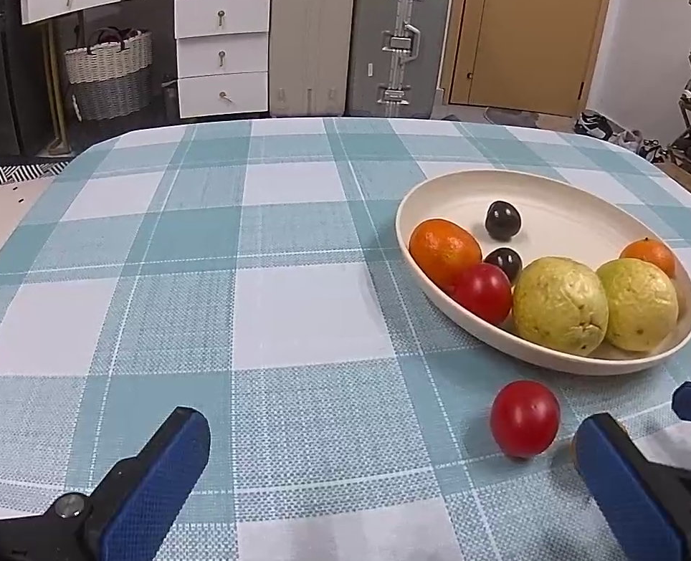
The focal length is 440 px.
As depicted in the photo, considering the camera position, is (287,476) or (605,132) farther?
(605,132)

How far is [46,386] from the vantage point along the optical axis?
20.8cm

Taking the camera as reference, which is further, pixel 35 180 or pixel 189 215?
pixel 35 180

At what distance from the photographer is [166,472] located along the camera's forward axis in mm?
87

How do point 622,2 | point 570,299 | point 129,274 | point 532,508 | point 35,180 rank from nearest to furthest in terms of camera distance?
point 532,508 < point 570,299 < point 129,274 < point 35,180 < point 622,2

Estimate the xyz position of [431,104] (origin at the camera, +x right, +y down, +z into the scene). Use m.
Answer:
(0.375, -0.804, 1.865)

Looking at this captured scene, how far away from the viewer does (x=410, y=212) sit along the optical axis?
0.318 meters

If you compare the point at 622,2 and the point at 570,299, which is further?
the point at 622,2

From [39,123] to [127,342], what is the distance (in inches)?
85.89

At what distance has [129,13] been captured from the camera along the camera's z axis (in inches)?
59.12

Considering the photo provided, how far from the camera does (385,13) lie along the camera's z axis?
1.579 m

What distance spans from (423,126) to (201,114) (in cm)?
156.4

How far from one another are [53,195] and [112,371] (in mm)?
273

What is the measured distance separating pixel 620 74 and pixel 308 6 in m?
1.984

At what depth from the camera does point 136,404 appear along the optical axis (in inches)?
8.15

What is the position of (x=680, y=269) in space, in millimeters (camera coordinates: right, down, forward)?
(257, -9, 268)

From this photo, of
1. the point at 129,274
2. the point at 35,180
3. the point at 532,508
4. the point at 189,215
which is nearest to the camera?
the point at 532,508

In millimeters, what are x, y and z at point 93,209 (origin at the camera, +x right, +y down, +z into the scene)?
(-236, -65, 359)

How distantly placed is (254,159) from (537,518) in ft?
1.340

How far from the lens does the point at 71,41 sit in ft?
5.093

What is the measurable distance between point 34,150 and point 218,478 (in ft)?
7.523

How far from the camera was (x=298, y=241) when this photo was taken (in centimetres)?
32.8

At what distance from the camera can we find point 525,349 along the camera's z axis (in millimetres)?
209
